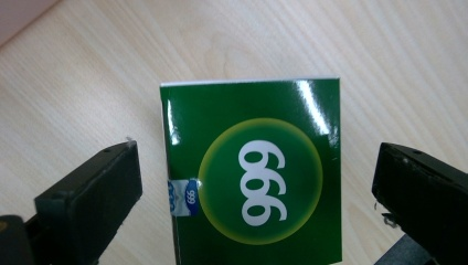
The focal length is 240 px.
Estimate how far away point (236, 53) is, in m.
0.169
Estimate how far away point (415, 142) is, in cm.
20.0
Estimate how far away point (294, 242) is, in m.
0.103
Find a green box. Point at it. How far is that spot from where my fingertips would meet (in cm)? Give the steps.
Where the fingertips would meet: at (252, 146), depth ≈ 11.2 cm
Green box: at (252, 129), depth ≈ 9.6 cm
Ahead = object depth - fingertip depth = 9.6 - 11.2 = -1.6 cm
Right of the fingertips ≈ -0.1 cm
Down from the fingertips ≈ -0.8 cm
Total distance = √(ahead² + right² + down²) = √((-1.6)² + (-0.1)² + (-0.8)²) = 1.8 cm
